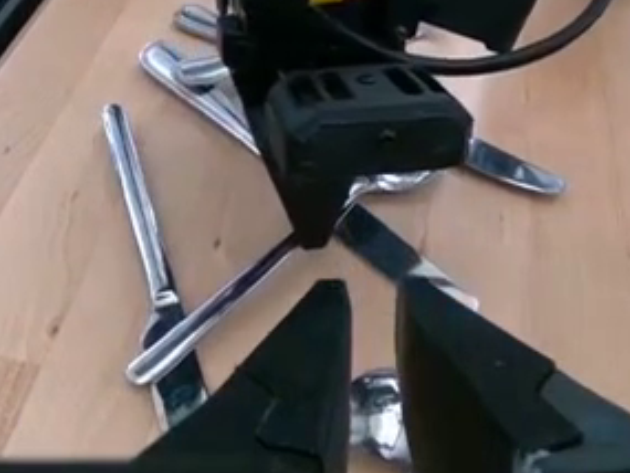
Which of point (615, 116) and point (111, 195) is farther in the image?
point (615, 116)

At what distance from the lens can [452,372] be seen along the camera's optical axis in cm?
7.7

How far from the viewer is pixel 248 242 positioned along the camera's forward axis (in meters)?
0.318

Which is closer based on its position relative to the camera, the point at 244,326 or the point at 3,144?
the point at 244,326

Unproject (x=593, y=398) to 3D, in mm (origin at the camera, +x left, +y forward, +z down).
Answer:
(-27, 70, 15)

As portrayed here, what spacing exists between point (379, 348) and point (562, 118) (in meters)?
0.184

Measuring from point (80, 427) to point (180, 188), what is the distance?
11.8 centimetres

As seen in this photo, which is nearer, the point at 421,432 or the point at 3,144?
the point at 421,432

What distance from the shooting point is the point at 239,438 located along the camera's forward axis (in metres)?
0.063

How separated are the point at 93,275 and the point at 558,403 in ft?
0.846

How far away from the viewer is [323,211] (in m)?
0.282

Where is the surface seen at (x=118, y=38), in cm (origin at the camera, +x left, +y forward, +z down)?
(11.0, 39.3, -11.0)

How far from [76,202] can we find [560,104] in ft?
0.859

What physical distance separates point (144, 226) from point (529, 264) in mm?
172

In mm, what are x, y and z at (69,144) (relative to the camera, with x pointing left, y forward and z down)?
(119, 342, -44)

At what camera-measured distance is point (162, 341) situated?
28.2 centimetres

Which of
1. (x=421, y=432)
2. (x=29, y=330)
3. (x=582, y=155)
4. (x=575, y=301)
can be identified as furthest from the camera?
(x=582, y=155)

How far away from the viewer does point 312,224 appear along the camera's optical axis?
288mm

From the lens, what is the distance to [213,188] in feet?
1.093

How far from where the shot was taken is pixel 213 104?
1.187 feet

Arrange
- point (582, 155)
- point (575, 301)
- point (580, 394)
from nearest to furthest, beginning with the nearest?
1. point (580, 394)
2. point (575, 301)
3. point (582, 155)

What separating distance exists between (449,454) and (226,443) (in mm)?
29

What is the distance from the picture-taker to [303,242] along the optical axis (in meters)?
0.298
